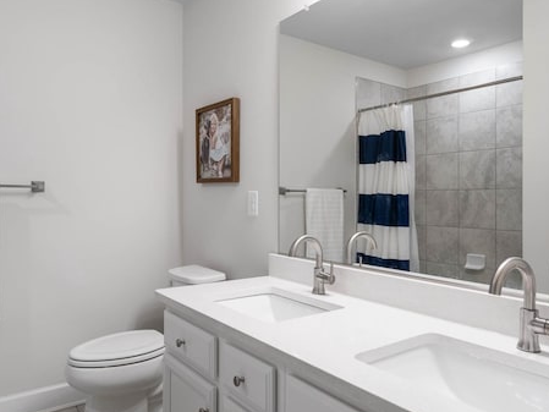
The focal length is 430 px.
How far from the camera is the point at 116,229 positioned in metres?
2.64

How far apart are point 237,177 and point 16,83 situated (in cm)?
127

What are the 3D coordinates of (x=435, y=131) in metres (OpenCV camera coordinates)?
(0.51, -0.23, 1.32)

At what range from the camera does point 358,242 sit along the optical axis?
161 cm

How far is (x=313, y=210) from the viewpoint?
6.02ft

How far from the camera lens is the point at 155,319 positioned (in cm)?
280

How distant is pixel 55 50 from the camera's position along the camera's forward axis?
2.42 m

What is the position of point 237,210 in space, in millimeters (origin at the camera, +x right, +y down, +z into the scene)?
(-196, 25, 2325)

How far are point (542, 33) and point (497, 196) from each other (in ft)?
1.44

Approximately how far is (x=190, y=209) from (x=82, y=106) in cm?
86

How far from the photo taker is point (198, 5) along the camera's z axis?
8.75 feet

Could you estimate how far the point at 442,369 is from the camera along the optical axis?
41.7 inches

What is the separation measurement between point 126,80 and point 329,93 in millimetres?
1471

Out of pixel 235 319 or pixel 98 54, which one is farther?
pixel 98 54

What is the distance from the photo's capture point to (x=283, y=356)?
1.00 metres

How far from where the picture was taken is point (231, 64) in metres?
2.34

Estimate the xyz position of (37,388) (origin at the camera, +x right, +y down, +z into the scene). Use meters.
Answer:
(-1.28, 0.98, 2.40)

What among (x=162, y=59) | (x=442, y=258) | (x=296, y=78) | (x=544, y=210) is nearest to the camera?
(x=544, y=210)

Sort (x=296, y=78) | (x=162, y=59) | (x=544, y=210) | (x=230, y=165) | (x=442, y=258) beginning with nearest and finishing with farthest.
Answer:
(x=544, y=210), (x=442, y=258), (x=296, y=78), (x=230, y=165), (x=162, y=59)

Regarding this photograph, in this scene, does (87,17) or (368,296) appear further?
(87,17)

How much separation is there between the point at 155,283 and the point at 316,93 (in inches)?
65.8

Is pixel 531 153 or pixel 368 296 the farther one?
pixel 368 296

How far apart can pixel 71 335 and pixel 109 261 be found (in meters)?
0.45
